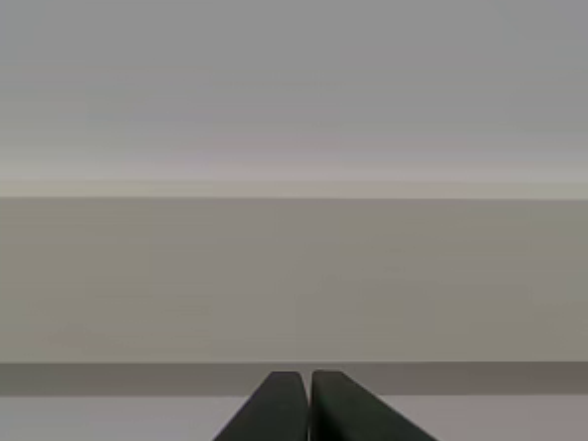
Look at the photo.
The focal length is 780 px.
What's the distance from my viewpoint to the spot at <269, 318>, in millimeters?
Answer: 478
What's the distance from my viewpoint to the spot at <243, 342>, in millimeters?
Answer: 483
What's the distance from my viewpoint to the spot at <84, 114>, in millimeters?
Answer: 439
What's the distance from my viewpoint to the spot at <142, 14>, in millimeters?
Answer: 427
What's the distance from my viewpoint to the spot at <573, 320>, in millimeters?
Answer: 498
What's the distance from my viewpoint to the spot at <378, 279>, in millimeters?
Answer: 477
